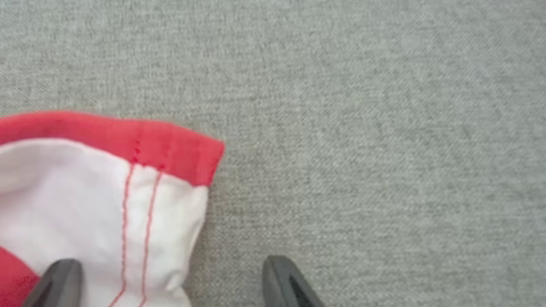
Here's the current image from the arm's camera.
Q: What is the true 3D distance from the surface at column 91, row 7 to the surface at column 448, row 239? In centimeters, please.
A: 12.8 cm
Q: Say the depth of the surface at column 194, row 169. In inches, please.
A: 3.6 in
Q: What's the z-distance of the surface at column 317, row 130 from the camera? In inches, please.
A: 5.1 in
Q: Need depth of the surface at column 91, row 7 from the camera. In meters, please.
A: 0.156 m
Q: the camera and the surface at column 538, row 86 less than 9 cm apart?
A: no
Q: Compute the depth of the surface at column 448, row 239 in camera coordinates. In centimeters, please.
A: 11.4 cm
